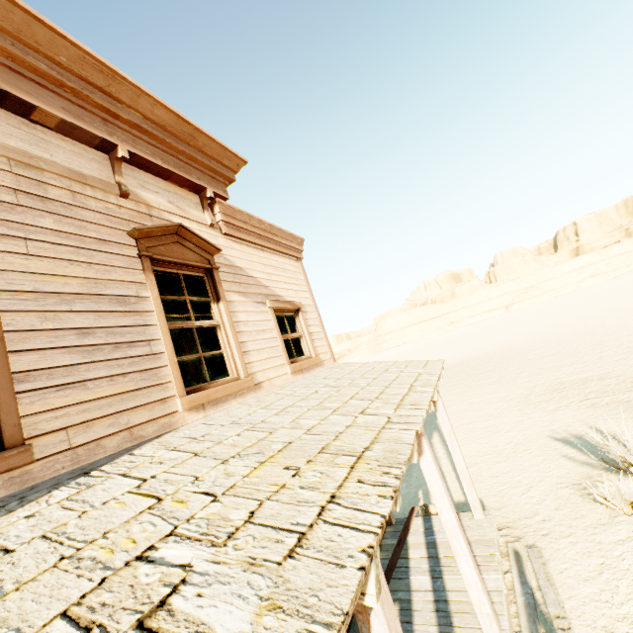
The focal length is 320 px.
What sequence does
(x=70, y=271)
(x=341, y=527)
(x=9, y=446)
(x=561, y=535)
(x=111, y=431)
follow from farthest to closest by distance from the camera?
(x=561, y=535) > (x=70, y=271) > (x=111, y=431) > (x=9, y=446) > (x=341, y=527)

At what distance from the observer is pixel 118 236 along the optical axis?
3477 millimetres

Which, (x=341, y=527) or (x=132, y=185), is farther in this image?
(x=132, y=185)

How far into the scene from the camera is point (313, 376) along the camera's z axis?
575cm

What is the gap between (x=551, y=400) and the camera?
38.9 ft

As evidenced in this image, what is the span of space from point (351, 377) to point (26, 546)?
4283 mm

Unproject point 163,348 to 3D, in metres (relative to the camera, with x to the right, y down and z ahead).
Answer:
(-1.68, 0.35, 3.48)

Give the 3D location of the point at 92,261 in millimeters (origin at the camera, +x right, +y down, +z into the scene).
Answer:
(-2211, -542, 3123)

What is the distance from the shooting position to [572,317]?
3281 cm

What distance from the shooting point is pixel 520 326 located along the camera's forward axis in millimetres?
41062

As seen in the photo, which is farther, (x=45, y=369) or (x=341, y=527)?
(x=45, y=369)

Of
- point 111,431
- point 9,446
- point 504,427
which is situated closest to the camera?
point 9,446

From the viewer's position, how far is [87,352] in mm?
2789

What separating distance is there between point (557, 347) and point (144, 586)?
25585mm

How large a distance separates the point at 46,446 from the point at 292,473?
6.06 ft

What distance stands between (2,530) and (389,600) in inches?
85.0

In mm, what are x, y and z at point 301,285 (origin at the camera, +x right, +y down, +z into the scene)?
(-349, -710, 7215)

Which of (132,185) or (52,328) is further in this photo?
(132,185)

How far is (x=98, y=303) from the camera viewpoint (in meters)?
3.03

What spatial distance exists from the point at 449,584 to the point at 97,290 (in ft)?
20.0

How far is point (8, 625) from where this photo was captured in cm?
107

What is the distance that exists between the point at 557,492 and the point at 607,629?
317 cm

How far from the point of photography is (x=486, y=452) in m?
9.43
